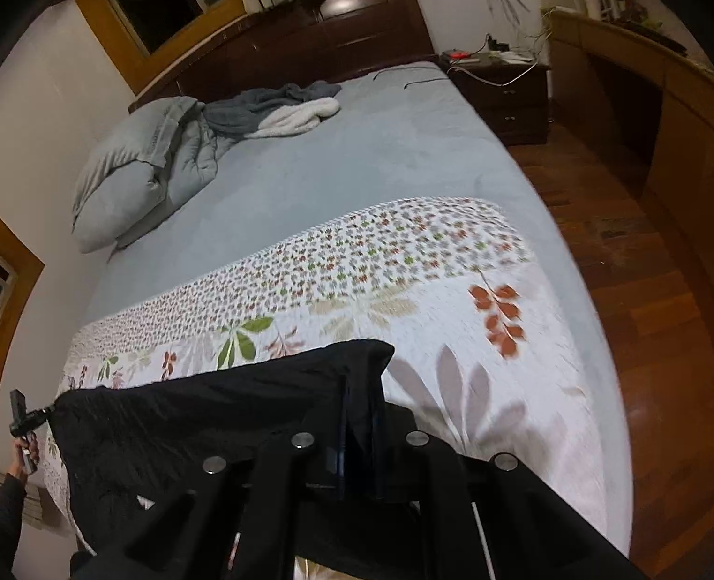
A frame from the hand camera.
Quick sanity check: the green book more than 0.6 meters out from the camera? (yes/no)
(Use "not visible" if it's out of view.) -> not visible
Find the dark nightstand. Give the pixel, then the depth in metres. (Use "not visible" if it's out of view.) -> [503, 94], 0.983 meters
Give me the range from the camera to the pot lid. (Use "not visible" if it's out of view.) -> not visible
Camera-to-grey-blue sheet at [341, 159] range? (Use "not visible" if it's out of view.) -> roughly 0.639 meters
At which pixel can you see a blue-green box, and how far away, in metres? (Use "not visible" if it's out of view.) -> not visible
